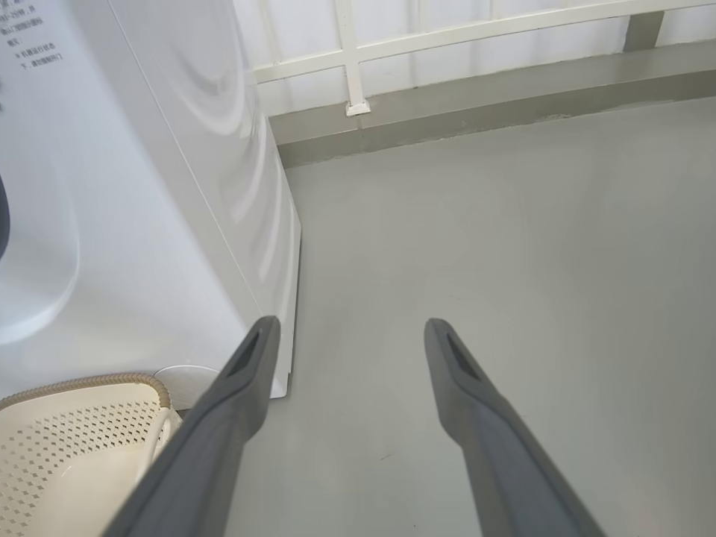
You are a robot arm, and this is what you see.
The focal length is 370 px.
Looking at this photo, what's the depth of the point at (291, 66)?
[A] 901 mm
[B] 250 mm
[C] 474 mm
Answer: A
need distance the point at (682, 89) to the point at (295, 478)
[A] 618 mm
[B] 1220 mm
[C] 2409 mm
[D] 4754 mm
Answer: B
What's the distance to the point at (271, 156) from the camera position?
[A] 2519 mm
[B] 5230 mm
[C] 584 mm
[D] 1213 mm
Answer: C
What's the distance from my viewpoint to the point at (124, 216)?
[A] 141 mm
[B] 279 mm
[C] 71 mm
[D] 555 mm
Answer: B
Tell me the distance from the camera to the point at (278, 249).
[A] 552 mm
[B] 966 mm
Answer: A
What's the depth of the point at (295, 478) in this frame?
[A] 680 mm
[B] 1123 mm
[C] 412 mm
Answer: C
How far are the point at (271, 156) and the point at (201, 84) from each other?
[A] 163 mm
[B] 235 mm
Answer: B
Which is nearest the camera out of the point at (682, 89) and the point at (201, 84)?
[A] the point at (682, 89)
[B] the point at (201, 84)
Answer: B
